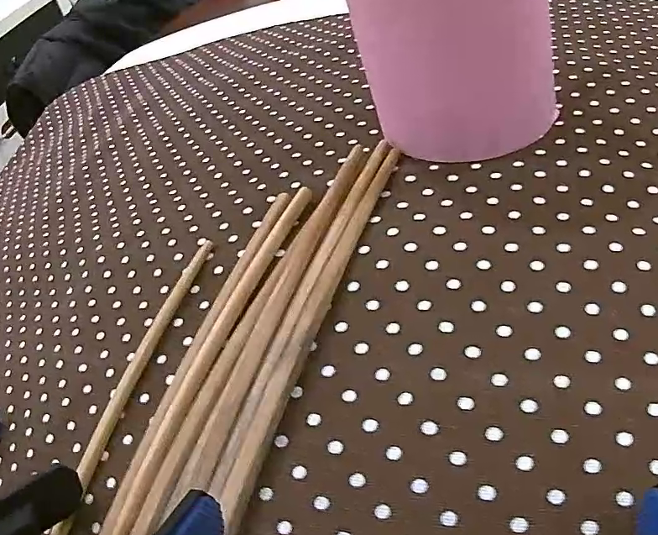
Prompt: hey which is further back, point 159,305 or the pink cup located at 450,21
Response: point 159,305

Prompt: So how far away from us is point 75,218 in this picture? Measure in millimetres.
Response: 291 mm

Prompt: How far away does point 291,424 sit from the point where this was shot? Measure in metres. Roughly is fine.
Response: 0.15 m

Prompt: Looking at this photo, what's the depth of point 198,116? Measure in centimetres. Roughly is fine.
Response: 33 cm

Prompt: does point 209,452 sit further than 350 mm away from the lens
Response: no

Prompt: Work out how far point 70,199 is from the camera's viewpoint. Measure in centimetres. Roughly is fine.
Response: 31 cm

